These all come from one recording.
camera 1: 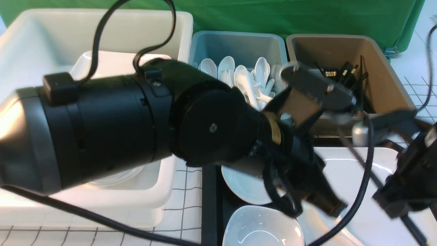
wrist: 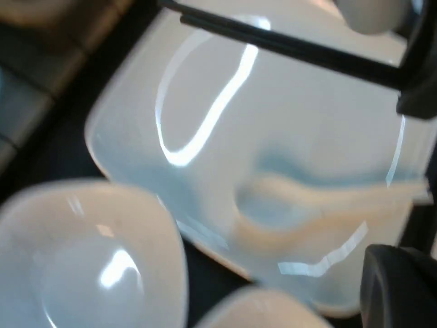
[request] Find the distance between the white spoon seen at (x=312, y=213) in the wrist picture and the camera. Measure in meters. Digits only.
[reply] 0.303
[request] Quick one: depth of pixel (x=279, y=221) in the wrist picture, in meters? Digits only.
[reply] 0.300
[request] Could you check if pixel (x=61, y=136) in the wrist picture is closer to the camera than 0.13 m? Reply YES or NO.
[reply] NO
